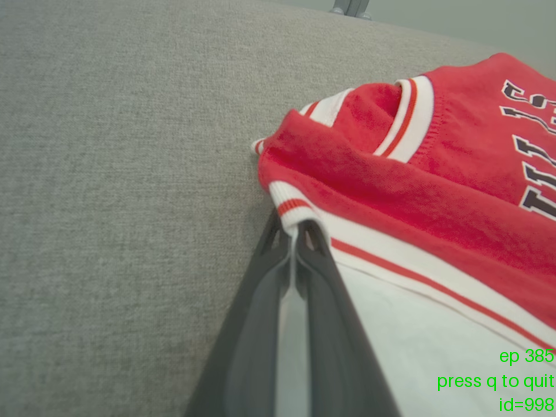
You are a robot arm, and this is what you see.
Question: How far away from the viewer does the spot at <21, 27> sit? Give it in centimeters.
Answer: 16.4cm

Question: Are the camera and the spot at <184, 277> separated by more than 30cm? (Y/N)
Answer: N

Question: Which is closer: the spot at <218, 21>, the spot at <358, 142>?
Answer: the spot at <358, 142>

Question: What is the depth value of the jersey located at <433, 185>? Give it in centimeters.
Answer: 12.6cm

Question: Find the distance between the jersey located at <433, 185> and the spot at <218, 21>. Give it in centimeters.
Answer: 19.4cm

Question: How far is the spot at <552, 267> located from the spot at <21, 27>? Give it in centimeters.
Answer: 31.9cm

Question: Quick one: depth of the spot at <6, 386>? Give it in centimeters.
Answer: 8.1cm

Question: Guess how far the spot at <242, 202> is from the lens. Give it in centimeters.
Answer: 12.5cm

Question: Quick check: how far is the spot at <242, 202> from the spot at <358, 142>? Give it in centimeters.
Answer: 6.8cm

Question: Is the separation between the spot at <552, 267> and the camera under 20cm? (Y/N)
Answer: Y

